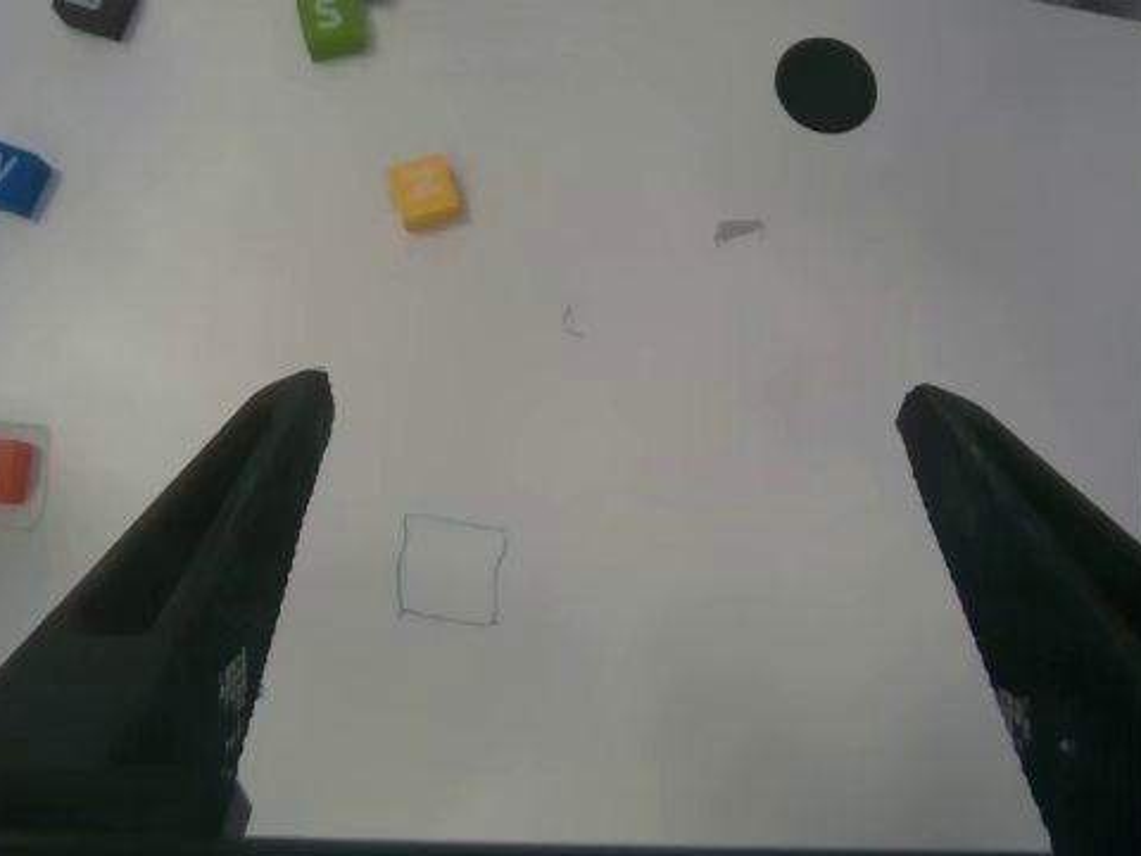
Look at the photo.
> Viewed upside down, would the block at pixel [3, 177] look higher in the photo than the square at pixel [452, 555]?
No.
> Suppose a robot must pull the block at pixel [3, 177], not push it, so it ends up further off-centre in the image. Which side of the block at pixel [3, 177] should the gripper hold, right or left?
Left.
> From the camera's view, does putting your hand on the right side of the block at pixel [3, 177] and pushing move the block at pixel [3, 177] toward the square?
No.
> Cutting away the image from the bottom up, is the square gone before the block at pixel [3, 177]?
Yes.
